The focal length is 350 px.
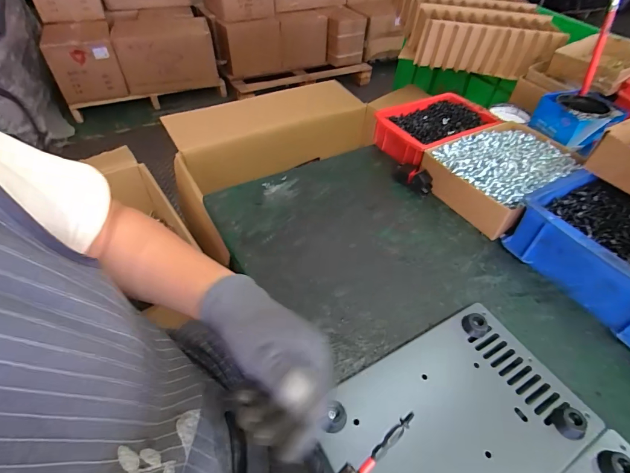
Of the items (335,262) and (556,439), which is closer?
(556,439)

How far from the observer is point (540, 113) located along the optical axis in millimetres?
594

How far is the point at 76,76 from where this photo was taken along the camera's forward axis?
1908 millimetres

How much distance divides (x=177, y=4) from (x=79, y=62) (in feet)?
2.679

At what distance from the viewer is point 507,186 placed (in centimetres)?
47.4

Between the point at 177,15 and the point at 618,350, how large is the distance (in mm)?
2608

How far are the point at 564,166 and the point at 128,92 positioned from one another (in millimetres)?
2223

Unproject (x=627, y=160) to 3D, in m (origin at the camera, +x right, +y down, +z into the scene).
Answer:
(0.381, -0.093, 0.422)

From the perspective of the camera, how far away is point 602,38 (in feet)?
1.792

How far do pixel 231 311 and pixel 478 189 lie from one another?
0.374 metres

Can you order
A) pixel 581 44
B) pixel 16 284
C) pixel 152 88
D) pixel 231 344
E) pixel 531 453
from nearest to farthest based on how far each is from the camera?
pixel 16 284 < pixel 231 344 < pixel 531 453 < pixel 581 44 < pixel 152 88

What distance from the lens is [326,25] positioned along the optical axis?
2410 mm

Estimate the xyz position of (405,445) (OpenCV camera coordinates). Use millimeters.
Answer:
(77, 177, 294)

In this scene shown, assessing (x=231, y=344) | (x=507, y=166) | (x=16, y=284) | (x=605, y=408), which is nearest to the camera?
(x=16, y=284)

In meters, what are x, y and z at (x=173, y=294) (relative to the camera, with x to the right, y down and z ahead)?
(-0.132, 0.054, 0.322)

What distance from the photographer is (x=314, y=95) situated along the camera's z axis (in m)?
1.004

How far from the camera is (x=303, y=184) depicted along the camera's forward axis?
1.805 feet

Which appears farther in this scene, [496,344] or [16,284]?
[496,344]

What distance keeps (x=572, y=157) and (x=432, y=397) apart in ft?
1.498

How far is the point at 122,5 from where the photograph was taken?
89.14 inches

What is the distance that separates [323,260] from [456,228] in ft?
0.669

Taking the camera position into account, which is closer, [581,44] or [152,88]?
[581,44]

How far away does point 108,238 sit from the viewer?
32.8 centimetres
